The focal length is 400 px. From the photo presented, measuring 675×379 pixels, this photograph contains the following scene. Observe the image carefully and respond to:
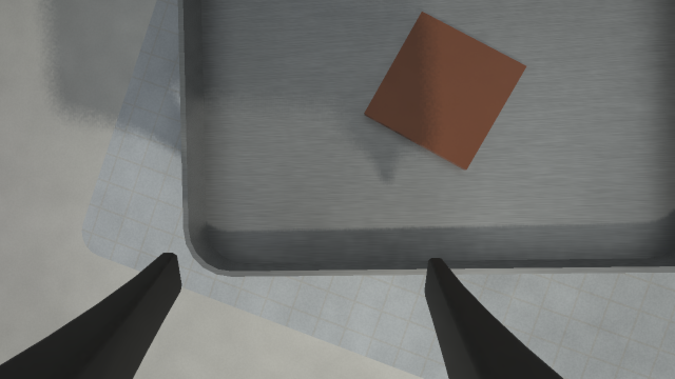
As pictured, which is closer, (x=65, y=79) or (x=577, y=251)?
(x=577, y=251)

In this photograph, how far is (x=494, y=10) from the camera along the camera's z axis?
170 millimetres

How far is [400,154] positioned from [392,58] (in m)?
0.042

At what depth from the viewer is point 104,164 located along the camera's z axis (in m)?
0.187

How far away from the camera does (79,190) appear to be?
0.617 ft

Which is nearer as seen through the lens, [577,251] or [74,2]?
[577,251]

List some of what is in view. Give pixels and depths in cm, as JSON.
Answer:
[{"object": "tray", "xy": [393, 198], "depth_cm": 17.3}, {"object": "tile", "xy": [444, 91], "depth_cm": 16.7}]

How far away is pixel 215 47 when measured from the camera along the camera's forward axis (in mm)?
180

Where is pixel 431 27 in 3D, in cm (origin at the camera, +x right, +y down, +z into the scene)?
(4.0, -6.8, 16.8)

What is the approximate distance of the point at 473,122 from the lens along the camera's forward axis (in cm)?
16.6

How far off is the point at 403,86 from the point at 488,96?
3.5 cm

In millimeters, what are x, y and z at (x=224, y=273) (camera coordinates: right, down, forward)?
(-46, 34, 160)

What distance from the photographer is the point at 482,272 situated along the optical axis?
0.152 metres

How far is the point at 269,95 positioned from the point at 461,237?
0.104 metres

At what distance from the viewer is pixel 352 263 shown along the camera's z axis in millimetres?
170

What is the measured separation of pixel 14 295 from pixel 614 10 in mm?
298

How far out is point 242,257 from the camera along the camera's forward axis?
7.01 inches
